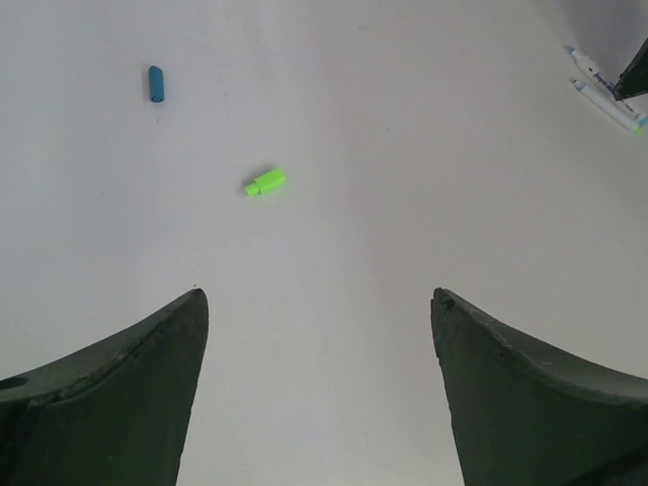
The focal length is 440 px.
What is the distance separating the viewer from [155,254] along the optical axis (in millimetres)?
359

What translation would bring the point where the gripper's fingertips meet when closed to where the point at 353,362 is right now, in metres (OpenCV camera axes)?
(0.026, 0.080, 0.206)

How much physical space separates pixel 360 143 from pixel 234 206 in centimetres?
13.0

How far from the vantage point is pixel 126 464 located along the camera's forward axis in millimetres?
87

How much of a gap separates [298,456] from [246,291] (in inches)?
5.31

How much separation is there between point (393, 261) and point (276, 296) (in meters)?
0.105

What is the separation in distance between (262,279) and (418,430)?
176 millimetres

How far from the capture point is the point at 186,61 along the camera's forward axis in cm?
40.6

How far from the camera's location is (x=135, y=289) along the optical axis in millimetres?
350

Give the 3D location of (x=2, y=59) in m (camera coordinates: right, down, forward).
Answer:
(-0.288, -0.165, 0.386)

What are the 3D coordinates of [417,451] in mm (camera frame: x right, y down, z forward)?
(74, 166, 344)

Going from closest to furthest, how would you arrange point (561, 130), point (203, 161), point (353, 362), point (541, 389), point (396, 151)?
point (541, 389)
point (353, 362)
point (203, 161)
point (396, 151)
point (561, 130)

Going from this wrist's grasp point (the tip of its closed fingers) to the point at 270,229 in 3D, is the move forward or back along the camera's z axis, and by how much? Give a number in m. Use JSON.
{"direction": "forward", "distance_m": 0.226}

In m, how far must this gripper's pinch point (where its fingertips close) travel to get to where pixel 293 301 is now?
0.217

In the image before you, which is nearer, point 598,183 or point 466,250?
point 466,250

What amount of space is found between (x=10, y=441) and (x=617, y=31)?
61.3 cm

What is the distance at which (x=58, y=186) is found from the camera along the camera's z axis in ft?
1.192

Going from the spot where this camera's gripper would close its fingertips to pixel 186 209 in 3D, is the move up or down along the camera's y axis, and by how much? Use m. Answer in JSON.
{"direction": "up", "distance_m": 0.047}

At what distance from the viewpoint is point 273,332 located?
35.4cm

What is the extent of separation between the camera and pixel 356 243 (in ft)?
1.249

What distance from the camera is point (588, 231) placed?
41.0 centimetres

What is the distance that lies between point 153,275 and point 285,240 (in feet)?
0.366

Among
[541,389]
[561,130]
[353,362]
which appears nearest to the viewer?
[541,389]

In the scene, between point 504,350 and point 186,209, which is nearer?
point 504,350

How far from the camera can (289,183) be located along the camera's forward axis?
38.7cm

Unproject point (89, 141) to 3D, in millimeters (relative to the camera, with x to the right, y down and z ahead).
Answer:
(-204, -88, 376)

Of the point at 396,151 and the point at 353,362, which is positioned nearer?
the point at 353,362
